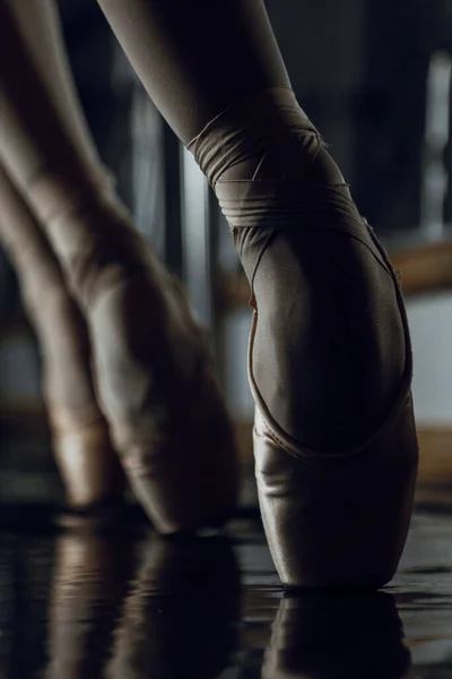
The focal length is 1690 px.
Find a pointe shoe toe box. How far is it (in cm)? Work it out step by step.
Position in the image: (338, 505)
Opposite edges: (272, 555), (417, 448)
Size in pixels = √((417 − 272)² + (555 − 448)²) = 180 px
Real size ≈ 9.0 cm
Distance = focal length × real size ÷ size in pixels = 1690 × 9.0 ÷ 180 = 84.5 cm
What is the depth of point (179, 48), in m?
0.851
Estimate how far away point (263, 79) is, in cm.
85.7
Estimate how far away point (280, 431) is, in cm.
84.6
